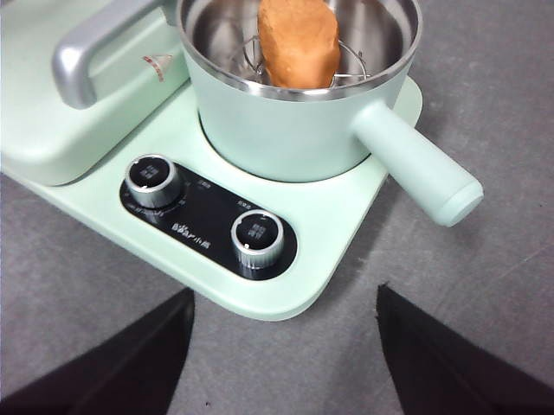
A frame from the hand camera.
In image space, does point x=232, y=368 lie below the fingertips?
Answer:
yes
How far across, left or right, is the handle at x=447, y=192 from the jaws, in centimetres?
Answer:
right: 8.5 centimetres
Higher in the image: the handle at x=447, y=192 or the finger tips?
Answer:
the handle at x=447, y=192
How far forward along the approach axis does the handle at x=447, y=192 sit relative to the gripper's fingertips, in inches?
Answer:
3.6 inches
